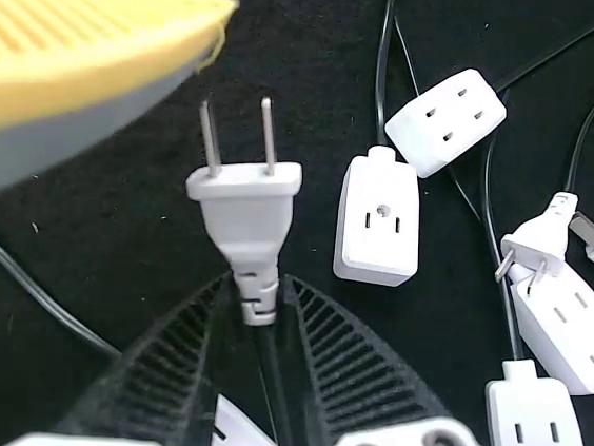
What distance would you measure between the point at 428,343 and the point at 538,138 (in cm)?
11.4

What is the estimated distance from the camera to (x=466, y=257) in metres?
0.209

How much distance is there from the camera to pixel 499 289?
20.6cm

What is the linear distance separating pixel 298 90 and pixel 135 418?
167mm

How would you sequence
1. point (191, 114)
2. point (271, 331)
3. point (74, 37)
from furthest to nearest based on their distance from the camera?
1. point (191, 114)
2. point (271, 331)
3. point (74, 37)

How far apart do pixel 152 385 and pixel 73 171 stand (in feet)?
0.430

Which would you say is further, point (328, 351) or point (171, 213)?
point (171, 213)

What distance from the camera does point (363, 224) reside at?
0.185 meters

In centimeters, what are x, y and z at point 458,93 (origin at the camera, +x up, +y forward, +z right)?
(5.5, 20.4, 6.8)

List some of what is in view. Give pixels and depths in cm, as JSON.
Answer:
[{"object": "white two-prong plug", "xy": [244, 191], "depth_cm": 10.7}]

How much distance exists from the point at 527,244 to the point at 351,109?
0.309 feet

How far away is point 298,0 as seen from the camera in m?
0.230

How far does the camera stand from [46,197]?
0.189m

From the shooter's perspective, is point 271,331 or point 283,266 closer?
point 271,331

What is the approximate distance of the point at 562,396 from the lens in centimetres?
17.9

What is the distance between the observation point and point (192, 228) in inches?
7.64

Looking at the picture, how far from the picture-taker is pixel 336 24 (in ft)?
0.754

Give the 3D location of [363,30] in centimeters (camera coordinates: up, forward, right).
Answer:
(9.2, 23.1, 3.2)
